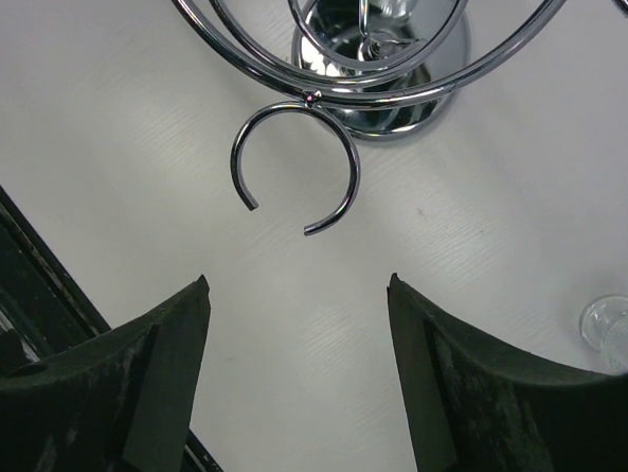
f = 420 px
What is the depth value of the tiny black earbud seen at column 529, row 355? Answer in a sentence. I'd need a view that shows the tiny black earbud, and this one doesn't.
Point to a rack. column 381, row 41
